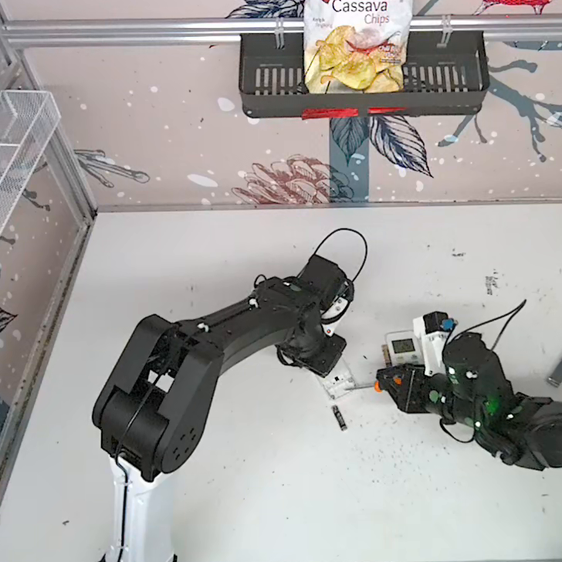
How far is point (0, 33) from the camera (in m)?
0.930
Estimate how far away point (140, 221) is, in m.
1.258
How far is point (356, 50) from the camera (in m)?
0.883
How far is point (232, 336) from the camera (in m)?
0.581
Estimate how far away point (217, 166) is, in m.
1.206
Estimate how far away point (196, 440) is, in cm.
55.0
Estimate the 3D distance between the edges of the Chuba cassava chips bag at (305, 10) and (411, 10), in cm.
16.4
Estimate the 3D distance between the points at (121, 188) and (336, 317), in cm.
65.1
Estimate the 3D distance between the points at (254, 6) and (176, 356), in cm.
64.9
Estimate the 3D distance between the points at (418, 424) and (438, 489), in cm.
10.5
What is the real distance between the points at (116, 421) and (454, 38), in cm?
77.4
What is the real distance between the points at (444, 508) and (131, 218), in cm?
87.4
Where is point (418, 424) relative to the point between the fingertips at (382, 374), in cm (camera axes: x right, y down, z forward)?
6.2, 8.9, 2.8
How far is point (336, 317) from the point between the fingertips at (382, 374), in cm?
12.4
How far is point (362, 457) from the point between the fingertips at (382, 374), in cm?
13.5
